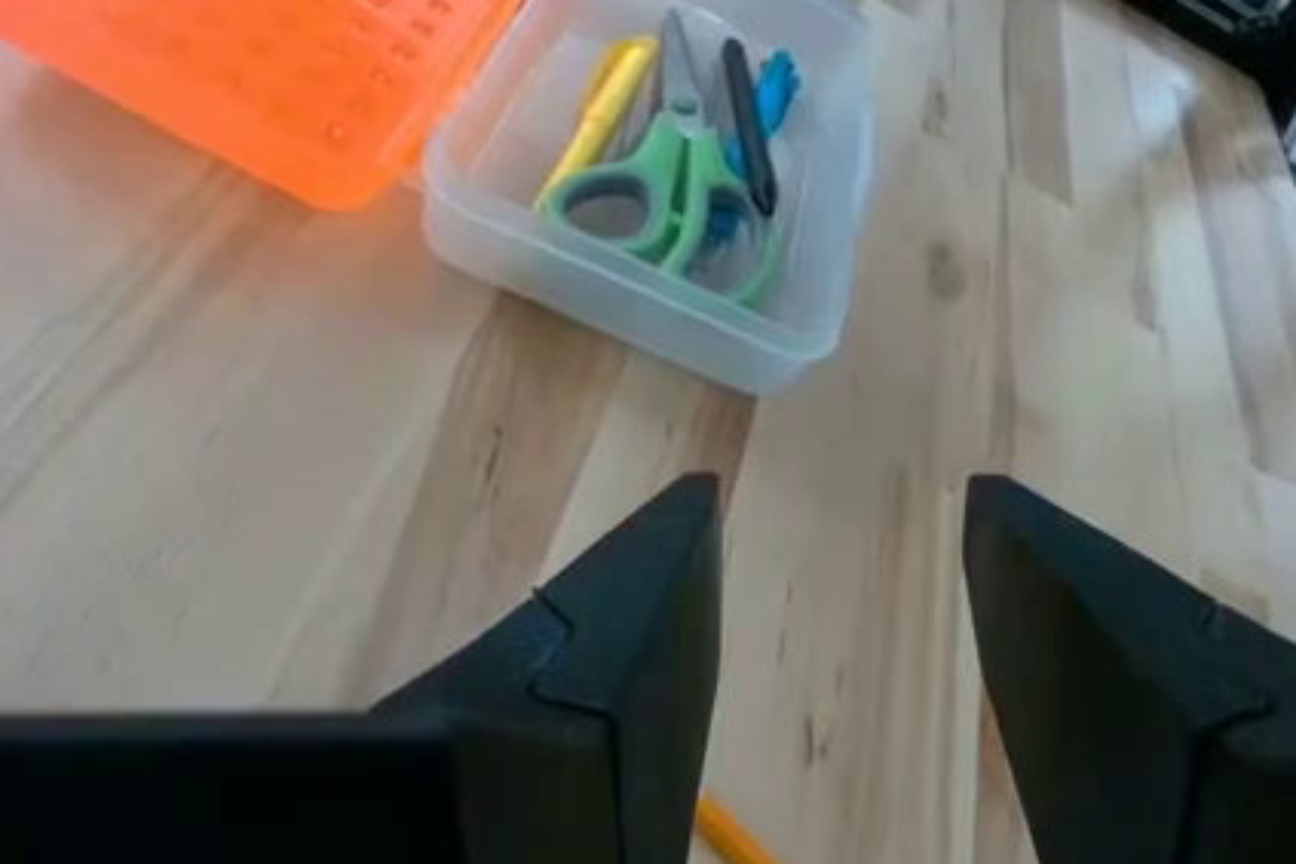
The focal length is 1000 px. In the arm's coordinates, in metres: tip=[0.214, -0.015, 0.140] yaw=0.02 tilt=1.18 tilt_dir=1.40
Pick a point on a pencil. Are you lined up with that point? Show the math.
Pencil: at (730, 837)
Going straight down, the gripper lands: below the image
Error right in the image ~ 0.046 m
Error up in the image ~ 0.019 m
Image right, in the arm's axes = (cos(yaw), sin(yaw)) = (cos(0.02), sin(0.02)) = (1.000, 0.020)
Image up, in the arm's axes = (-sin(yaw), cos(yaw)) = (-0.020, 1.000)
Move = error right * image right + error up * image up = 0.046 * (1.000, 0.020) + 0.019 * (-0.020, 1.000) = (0.046, 0.020) m
New position = tip + move = (0.214, -0.015) + (0.046, 0.020) = (0.260, 0.005) m
Distance to move = sqrt(0.046**2 + 0.020**2) = 0.050 m
Lined up (within 0.02 m)? 0.050 >= 0.02, so no
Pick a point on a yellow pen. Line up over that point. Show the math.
Yellow pen: at (632, 53)
Going straight down, the gripper lands: below the image
Error right in the image ~ -0.017 m
Error up in the image ~ 0.286 m
Image right, in the arm's axes = (cos(yaw), sin(yaw)) = (cos(0.02), sin(0.02)) = (1.000, 0.020)
Image up, in the arm's axes = (-sin(yaw), cos(yaw)) = (-0.020, 1.000)
Move = error right * image right + error up * image up = -0.017 * (1.000, 0.020) + 0.286 * (-0.020, 1.000) = (-0.023, 0.286) m
New position = tip + move = (0.214, -0.015) + (-0.023, 0.286) = (0.191, 0.271) m
Distance to move = sqrt((-0.023)**2 + 0.286**2) = 0.287 m
Lined up already (within 0.02 m)? 0.287 >= 0.02, so no
